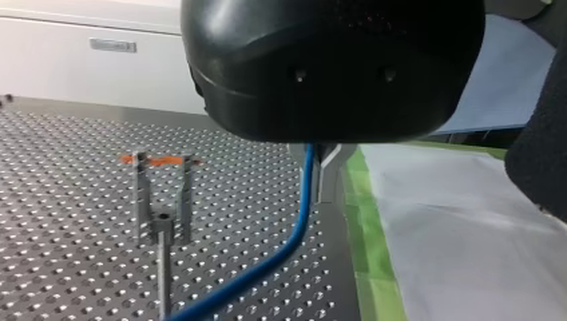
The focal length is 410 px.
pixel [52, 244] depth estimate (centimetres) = 38.5
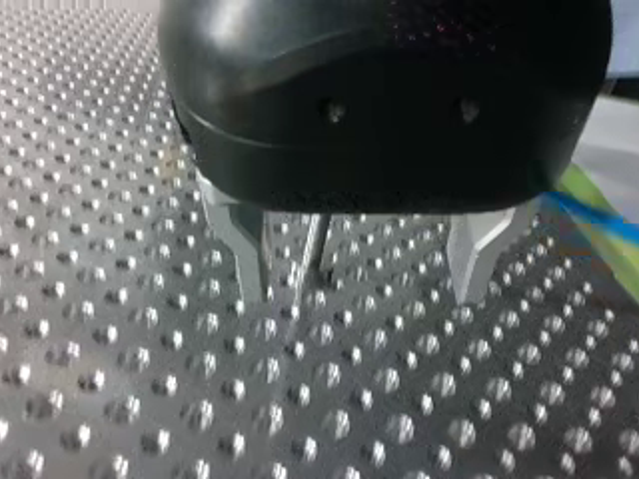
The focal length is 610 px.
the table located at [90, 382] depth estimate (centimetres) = 17.2
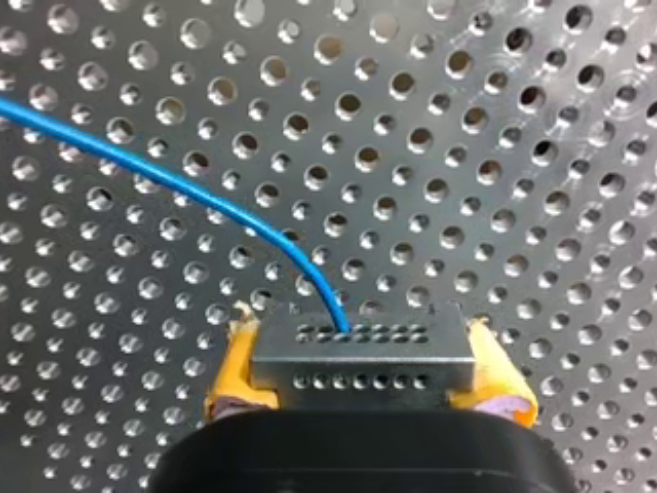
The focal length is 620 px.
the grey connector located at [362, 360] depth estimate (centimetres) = 11.0
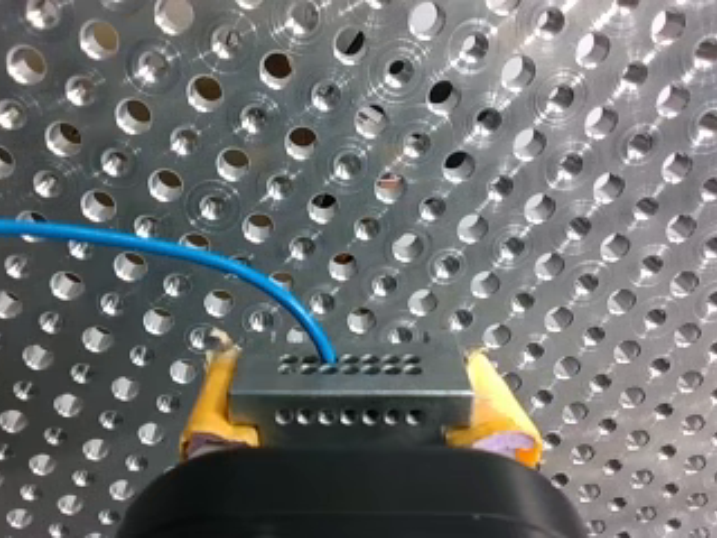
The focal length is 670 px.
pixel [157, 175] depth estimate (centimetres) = 18.8
